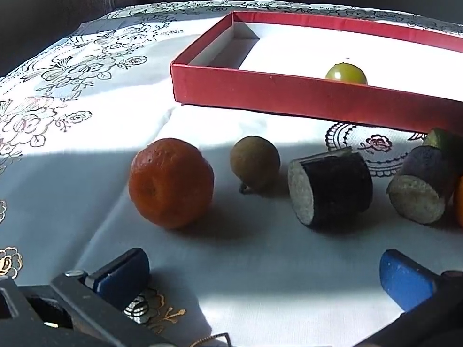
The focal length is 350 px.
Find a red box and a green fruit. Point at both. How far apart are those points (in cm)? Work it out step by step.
Red box: pixel (208, 77), depth ≈ 25.4 cm
Green fruit: pixel (346, 73), depth ≈ 25.8 cm
Offset in the image plane ≈ 10.5 cm
Depth offset = 25.8 - 25.4 = 0.4 cm
Distance = √(offset in the image plane² + depth offset²) = √(10.5² + 0.4²) = 10.5 cm
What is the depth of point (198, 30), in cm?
45.2
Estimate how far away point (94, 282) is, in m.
0.098
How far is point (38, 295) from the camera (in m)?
0.081
